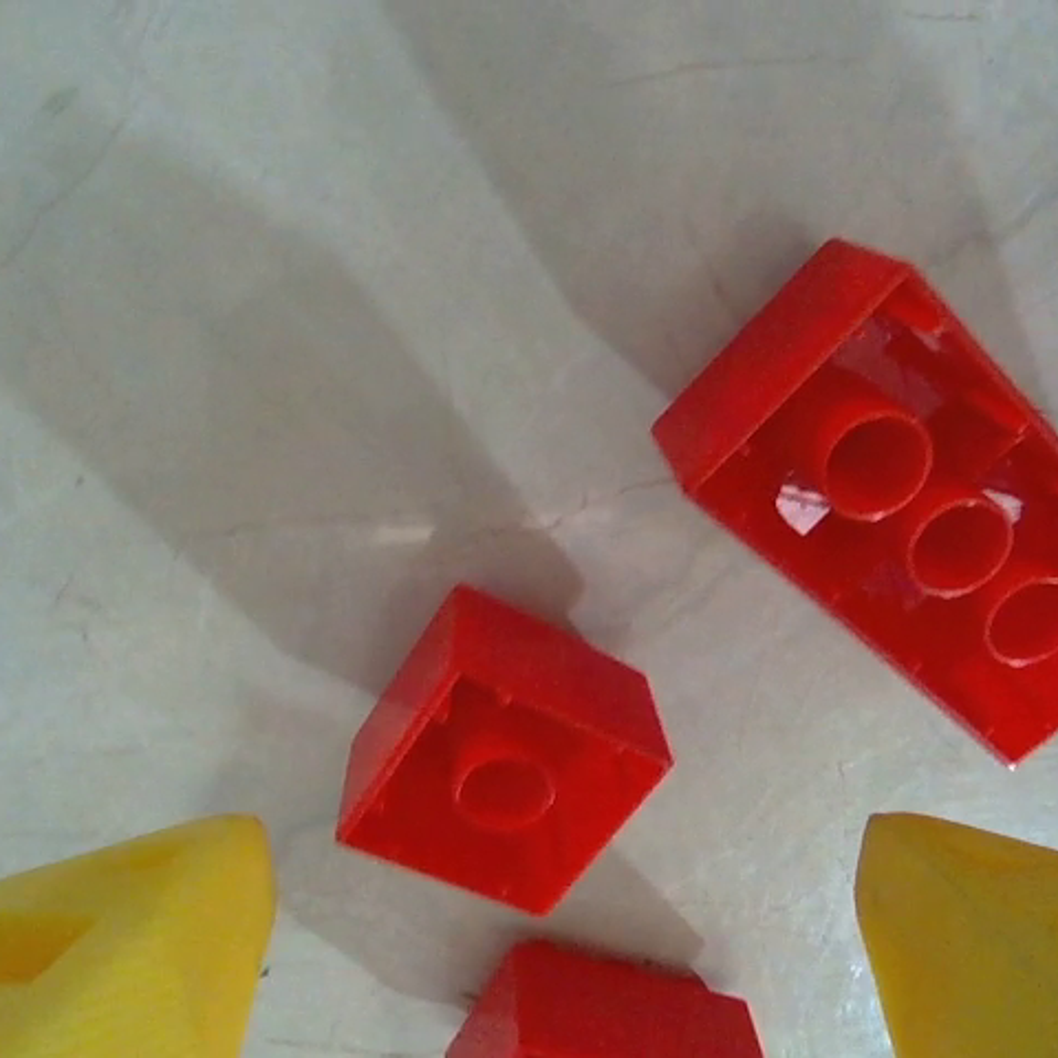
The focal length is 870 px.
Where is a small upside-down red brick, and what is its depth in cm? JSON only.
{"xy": [505, 750], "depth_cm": 10.6}
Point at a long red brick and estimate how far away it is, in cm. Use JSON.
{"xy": [935, 530], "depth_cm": 10.1}
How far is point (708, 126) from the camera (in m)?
0.098
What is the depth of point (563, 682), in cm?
10.8
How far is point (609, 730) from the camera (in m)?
0.105
